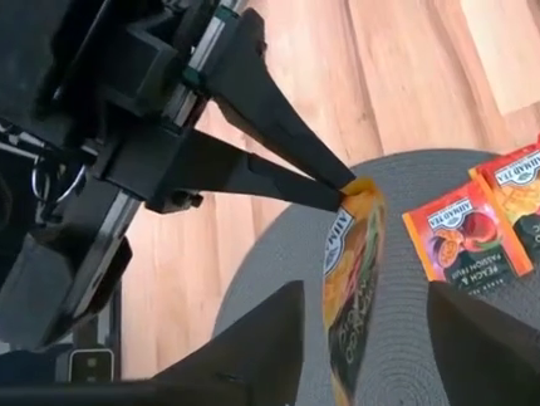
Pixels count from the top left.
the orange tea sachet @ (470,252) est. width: 6 cm
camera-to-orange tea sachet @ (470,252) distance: 28 cm
